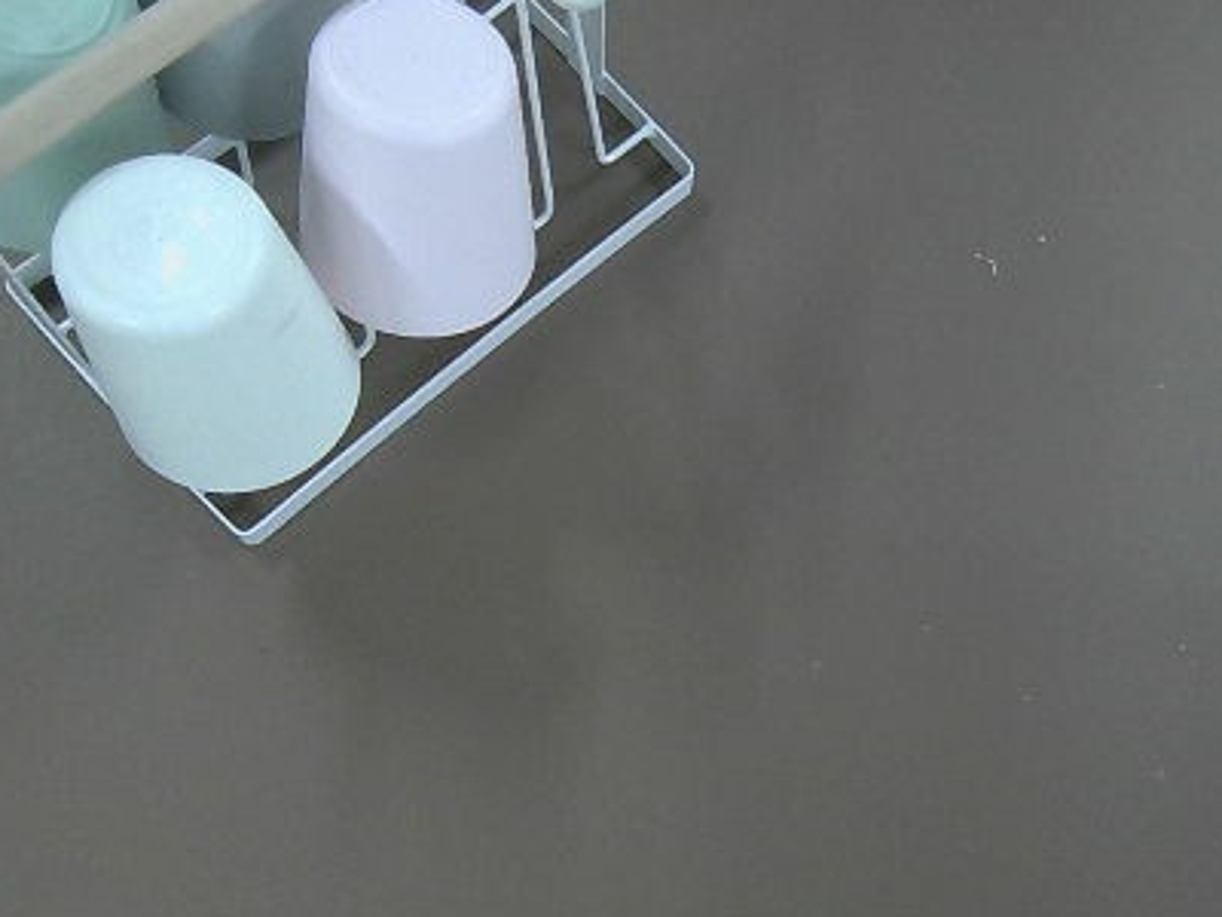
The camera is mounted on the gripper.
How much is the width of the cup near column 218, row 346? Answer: around 6.8 centimetres
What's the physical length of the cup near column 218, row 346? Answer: around 10.3 centimetres
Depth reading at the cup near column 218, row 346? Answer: around 38.8 centimetres
